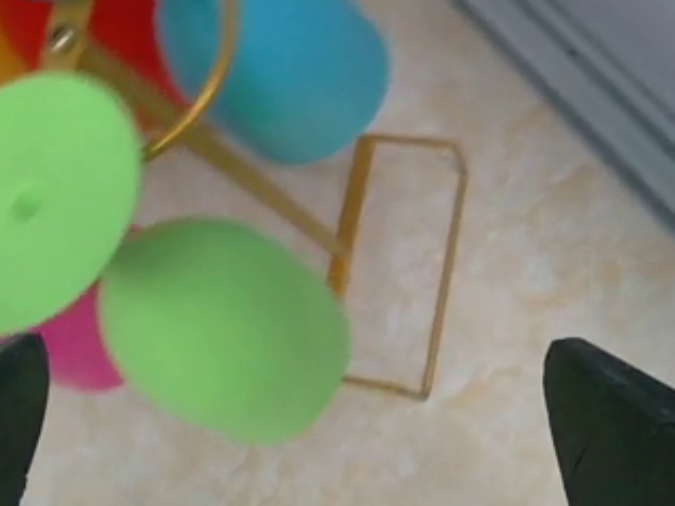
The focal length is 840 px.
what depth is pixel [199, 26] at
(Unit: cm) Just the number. 29.2
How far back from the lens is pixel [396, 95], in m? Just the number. 0.571
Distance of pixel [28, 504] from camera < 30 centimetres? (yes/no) No.
